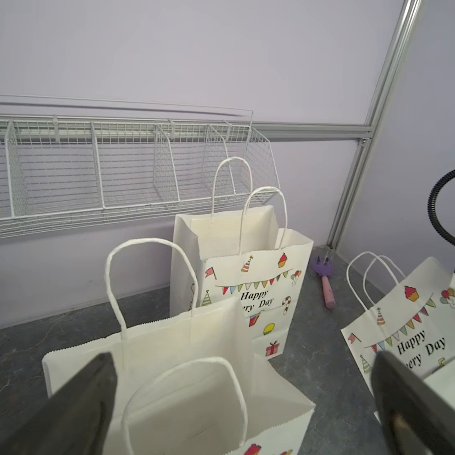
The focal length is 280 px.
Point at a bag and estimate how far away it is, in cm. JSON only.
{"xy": [249, 258], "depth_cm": 44.8}
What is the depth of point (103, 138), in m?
0.530
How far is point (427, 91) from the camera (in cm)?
73.4
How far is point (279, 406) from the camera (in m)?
0.279
